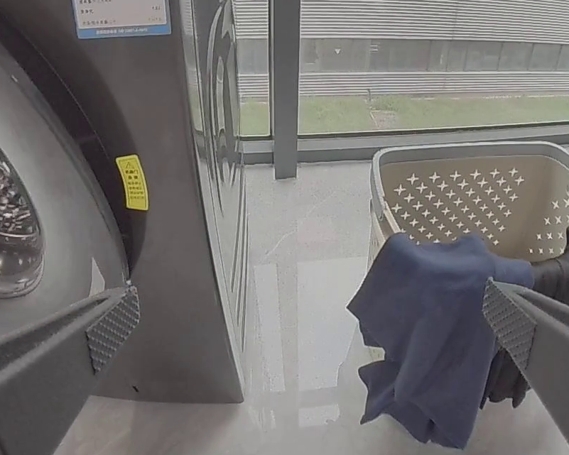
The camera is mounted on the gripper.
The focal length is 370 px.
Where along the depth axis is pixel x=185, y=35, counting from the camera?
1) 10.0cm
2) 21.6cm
2
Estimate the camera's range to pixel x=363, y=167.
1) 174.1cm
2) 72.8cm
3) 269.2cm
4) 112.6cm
4
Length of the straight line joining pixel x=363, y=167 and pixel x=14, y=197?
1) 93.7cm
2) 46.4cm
1
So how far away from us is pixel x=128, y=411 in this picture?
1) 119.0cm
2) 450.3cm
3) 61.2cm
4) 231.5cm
3
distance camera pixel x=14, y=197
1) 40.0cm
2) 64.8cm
1
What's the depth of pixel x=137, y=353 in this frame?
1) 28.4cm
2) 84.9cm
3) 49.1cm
3
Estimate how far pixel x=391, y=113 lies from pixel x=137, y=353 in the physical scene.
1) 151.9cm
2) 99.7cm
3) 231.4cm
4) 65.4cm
2
